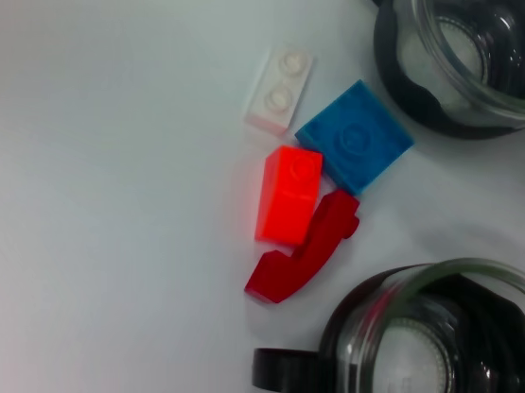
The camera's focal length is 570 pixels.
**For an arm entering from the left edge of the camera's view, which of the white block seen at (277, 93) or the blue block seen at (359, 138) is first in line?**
the white block

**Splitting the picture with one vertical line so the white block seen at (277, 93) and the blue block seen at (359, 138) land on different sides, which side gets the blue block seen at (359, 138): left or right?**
right

